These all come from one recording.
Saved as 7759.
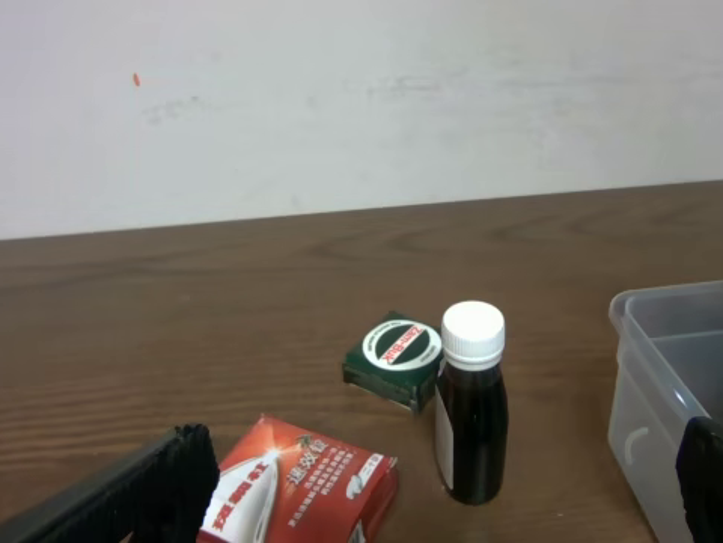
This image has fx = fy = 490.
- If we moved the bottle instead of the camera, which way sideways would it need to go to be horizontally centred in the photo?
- Left.
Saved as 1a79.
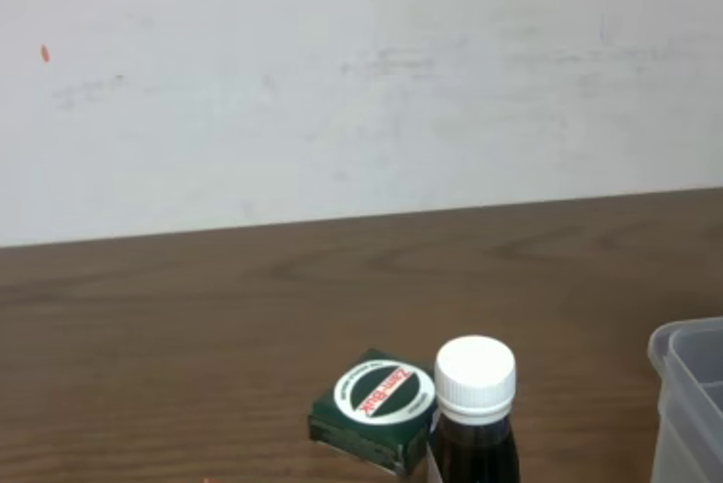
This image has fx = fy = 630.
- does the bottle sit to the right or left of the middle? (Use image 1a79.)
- Right.
